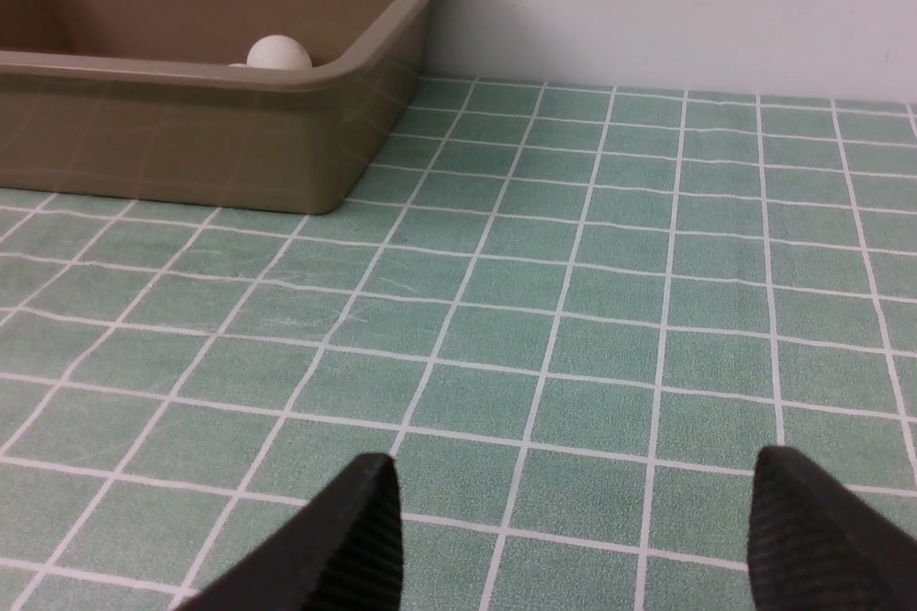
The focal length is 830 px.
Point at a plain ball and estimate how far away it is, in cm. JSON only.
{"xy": [277, 52], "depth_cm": 52.9}
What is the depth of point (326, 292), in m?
0.391
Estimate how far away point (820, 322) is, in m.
0.377
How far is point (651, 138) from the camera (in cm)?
52.0
